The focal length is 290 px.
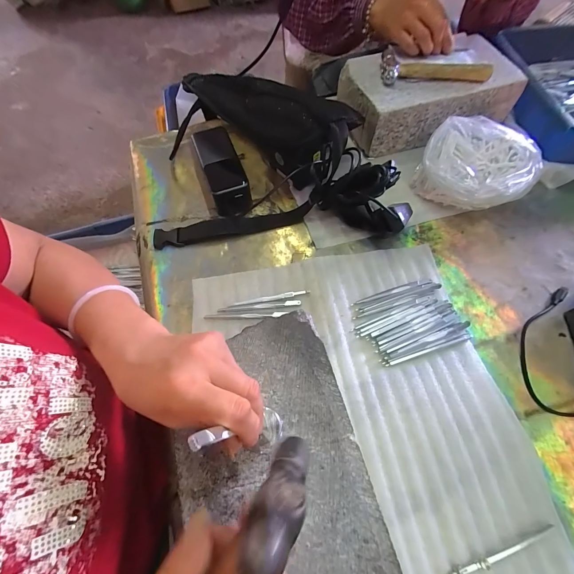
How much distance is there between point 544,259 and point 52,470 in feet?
1.832

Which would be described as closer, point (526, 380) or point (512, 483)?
point (512, 483)

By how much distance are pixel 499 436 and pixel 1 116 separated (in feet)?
7.736

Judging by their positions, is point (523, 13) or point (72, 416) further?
point (523, 13)

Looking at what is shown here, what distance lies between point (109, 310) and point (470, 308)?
395 mm

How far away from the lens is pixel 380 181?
13.35 inches

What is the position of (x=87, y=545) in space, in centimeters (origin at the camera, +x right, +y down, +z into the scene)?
(-12.9, 16.7, 18.6)

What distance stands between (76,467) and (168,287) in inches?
8.48

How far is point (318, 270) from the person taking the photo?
0.377 m

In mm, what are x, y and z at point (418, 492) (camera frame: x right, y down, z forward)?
(125, 195, 273)

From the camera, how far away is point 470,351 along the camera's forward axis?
329mm

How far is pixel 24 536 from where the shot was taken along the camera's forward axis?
0.162 metres

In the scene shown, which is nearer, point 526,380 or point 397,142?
point 526,380

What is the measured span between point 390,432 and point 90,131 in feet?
5.898

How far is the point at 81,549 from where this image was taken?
18.1 cm

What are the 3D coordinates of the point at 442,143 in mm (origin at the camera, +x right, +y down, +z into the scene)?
(220, -204, 408)

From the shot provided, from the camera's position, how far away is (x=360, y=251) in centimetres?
39.3

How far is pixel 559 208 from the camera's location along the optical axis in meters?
0.429

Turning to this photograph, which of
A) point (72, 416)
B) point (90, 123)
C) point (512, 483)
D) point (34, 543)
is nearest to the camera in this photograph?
point (34, 543)

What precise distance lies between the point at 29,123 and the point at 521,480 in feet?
7.307

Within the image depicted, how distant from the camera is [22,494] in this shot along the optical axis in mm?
171

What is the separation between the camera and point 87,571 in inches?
7.17

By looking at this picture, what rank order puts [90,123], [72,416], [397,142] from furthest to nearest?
[90,123] → [397,142] → [72,416]
